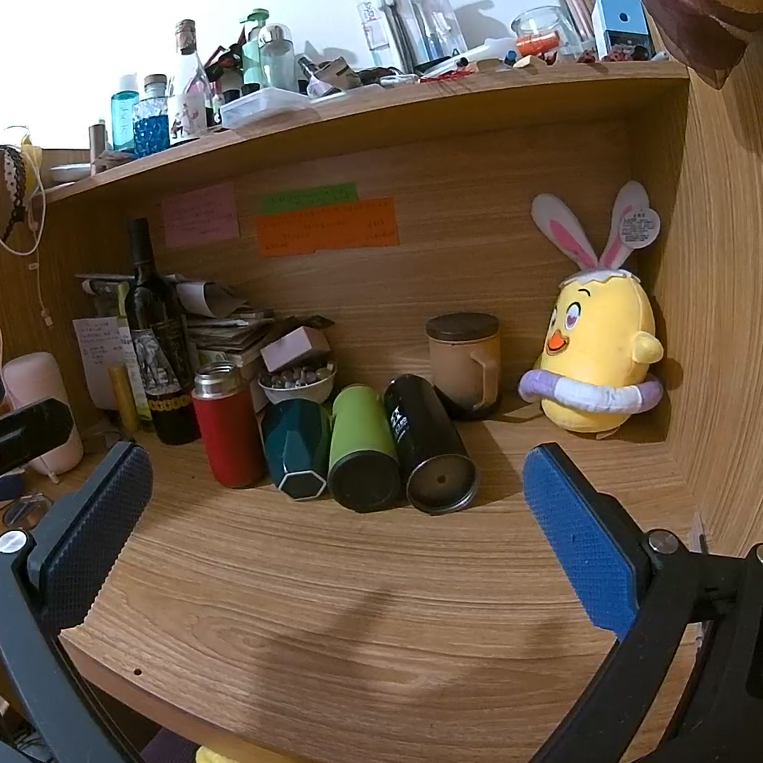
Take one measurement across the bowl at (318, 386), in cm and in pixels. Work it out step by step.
Physical size ≈ 9.4 cm
Edge pixels: (264, 393), (333, 385)
Size in pixels = √((333 − 264)² + (393 − 385)²) = 69 px
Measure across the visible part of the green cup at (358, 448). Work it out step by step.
Physical size ≈ 6.0 cm
Edge pixels: (329, 456), (393, 440)
Size in pixels = √((393 − 329)² + (456 − 440)²) = 66 px
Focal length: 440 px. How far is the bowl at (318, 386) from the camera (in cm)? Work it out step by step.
Distance from the camera = focal length × physical size ÷ size in pixels = 440 × 9.4 ÷ 69 = 59.9 cm
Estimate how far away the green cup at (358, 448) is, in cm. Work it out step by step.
Distance from the camera = focal length × physical size ÷ size in pixels = 440 × 6.0 ÷ 66 = 40.0 cm
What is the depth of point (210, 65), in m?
0.509
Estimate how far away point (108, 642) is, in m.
0.228
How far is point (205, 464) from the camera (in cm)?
49.5
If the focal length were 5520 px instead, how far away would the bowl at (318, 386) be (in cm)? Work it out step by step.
Distance from the camera = focal length × physical size ÷ size in pixels = 5520 × 9.4 ÷ 69 = 752.0 cm
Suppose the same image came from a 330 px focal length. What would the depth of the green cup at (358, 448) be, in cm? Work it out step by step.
Distance from the camera = focal length × physical size ÷ size in pixels = 330 × 6.0 ÷ 66 = 30.0 cm
